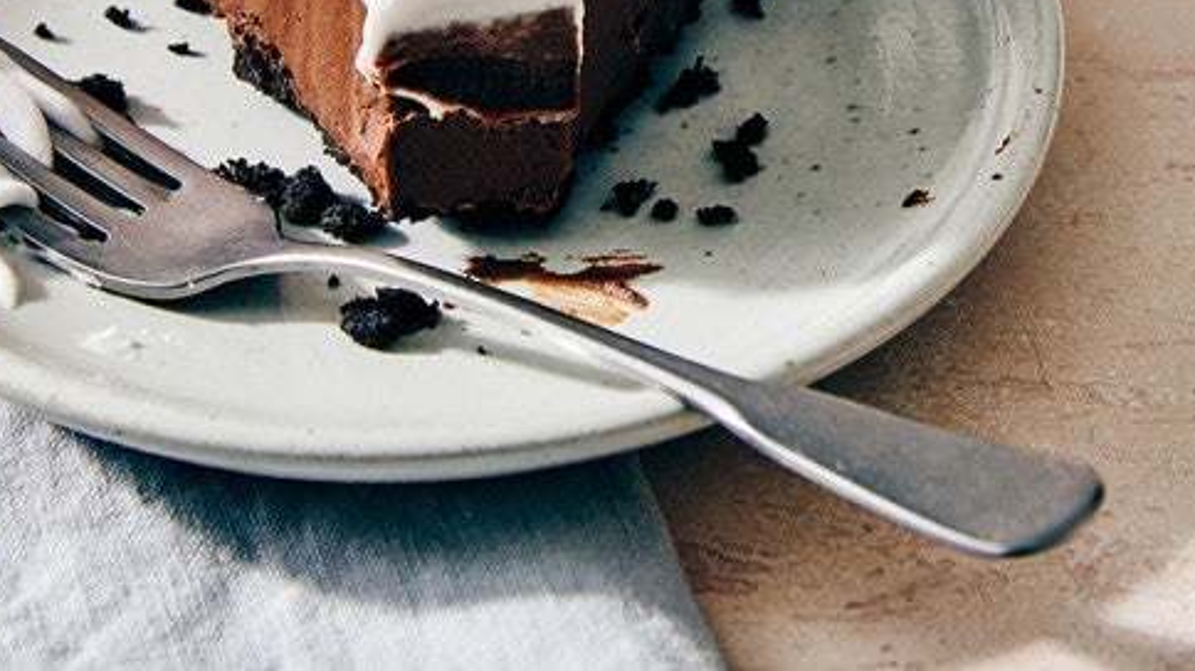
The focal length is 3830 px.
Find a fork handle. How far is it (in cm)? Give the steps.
Location: (813, 430)
Endpoints: (302, 245), (1072, 526)
Size in pixels = √((1072 − 302)² + (526 − 245)²) = 820 px
True size ≈ 11.3 cm
Depth = focal length × true size / size in pixels = 3830 × 11.3 / 820 = 52.8 cm
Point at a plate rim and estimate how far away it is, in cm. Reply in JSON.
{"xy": [277, 450], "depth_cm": 53.9}
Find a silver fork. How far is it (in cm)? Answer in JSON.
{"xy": [235, 235], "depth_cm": 57.8}
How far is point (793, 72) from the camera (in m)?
0.63
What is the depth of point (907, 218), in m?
0.59
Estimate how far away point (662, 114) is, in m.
0.62
